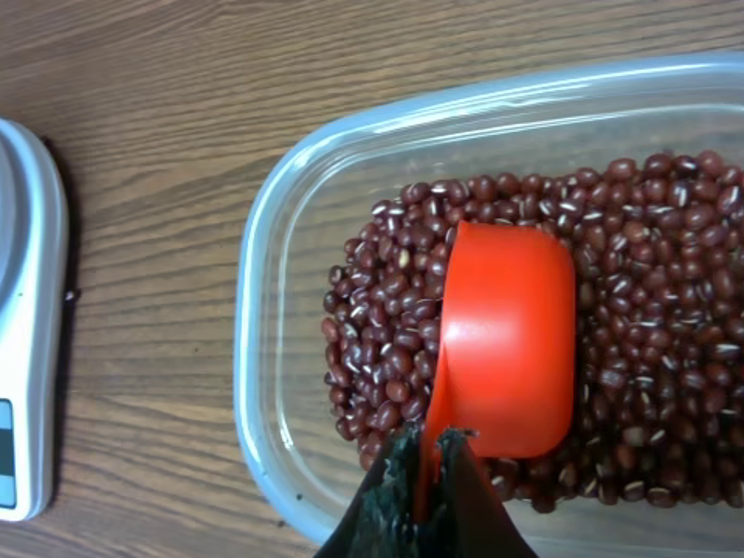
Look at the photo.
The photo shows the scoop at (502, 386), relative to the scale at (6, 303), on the right.
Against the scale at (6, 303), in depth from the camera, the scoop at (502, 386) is closer.
